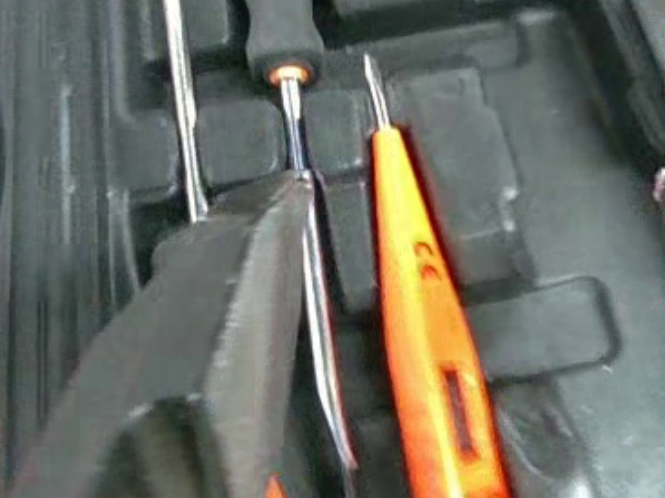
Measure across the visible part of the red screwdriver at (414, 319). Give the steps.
True size ~ 1.6 cm
Opposite edges: (383, 326), (463, 310)
Apparent size = sqrt((463 - 383)**2 + (326 - 310)**2) = 82 px
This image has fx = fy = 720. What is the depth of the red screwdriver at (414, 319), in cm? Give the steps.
Depth = focal length * true size / apparent size = 720 * 1.6 / 82 = 14.0 cm
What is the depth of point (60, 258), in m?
0.138
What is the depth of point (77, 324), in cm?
13.3
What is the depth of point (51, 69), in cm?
15.5
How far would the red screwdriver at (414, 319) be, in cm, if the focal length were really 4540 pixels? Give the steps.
Depth = focal length * true size / apparent size = 4540 * 1.6 / 82 = 88.6 cm
